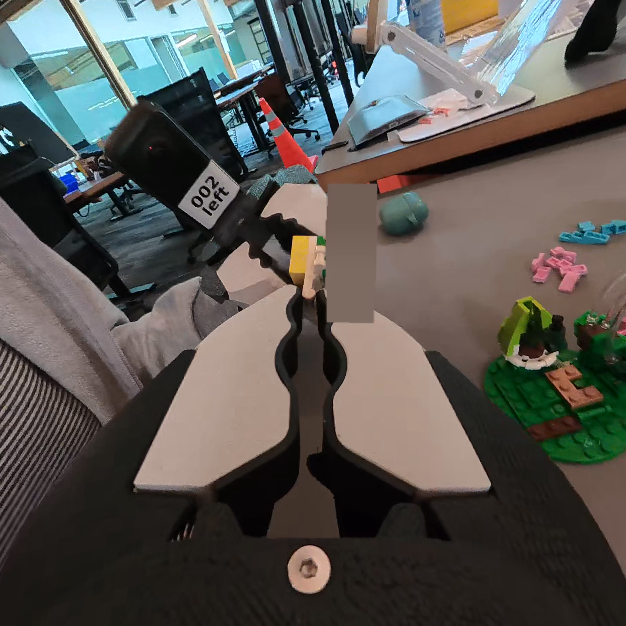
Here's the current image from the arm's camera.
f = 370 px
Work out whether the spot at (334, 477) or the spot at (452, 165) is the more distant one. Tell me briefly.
The spot at (452, 165) is further away.
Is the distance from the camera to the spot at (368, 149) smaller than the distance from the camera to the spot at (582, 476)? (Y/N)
N
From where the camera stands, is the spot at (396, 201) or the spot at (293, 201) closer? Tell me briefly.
That would be the spot at (293, 201).
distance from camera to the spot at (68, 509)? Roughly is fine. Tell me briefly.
Roughly 6 centimeters.
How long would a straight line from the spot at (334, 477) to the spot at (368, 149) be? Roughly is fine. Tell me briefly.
About 54 centimeters apart.
